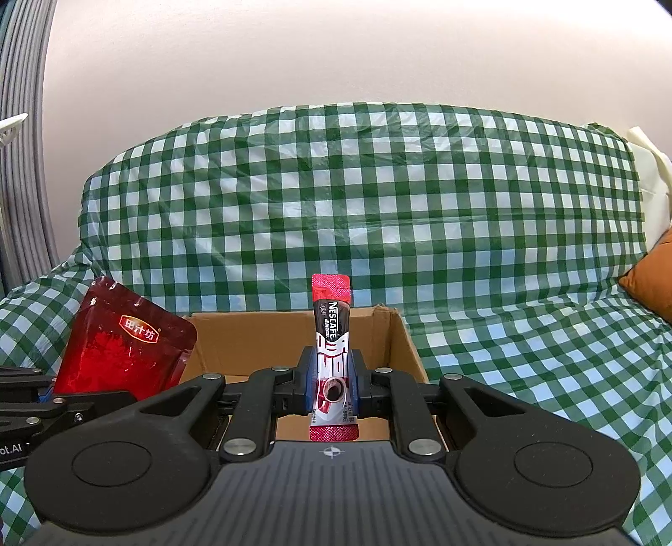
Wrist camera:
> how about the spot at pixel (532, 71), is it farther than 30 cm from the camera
yep
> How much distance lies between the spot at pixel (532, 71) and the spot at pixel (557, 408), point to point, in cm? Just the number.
83.0
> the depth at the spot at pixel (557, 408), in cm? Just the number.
32.9
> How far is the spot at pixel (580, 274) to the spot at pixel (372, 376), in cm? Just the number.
70.5
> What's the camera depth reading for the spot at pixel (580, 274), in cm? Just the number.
55.2
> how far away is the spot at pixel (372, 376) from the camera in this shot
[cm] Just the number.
10.9
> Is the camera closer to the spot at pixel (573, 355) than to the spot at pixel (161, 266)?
yep
